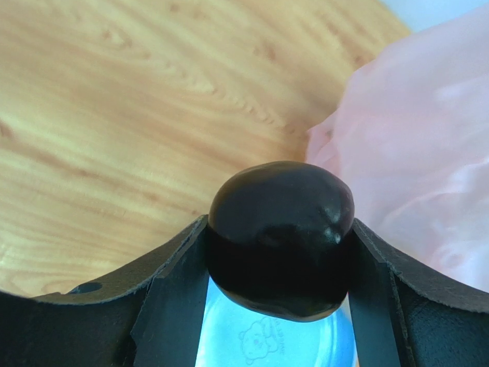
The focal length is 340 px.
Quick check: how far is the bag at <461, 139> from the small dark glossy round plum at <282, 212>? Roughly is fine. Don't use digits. Sixteen centimetres.
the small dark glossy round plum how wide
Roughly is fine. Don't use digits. Five centimetres.
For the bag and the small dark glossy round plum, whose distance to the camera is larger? The bag.
